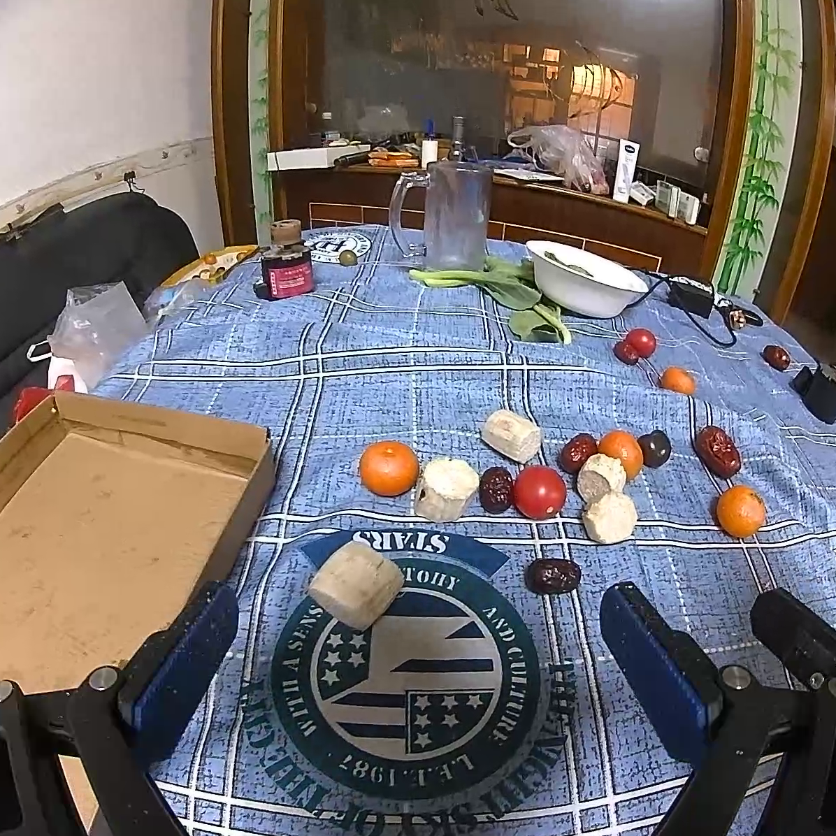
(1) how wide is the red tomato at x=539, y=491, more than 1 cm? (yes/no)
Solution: Yes.
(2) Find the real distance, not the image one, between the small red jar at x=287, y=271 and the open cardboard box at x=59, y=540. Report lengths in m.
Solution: 0.351 m.
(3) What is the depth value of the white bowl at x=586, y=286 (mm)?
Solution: 400 mm.
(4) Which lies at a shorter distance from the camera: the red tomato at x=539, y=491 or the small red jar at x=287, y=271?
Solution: The red tomato.
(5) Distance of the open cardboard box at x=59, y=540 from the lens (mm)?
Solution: 185 mm.
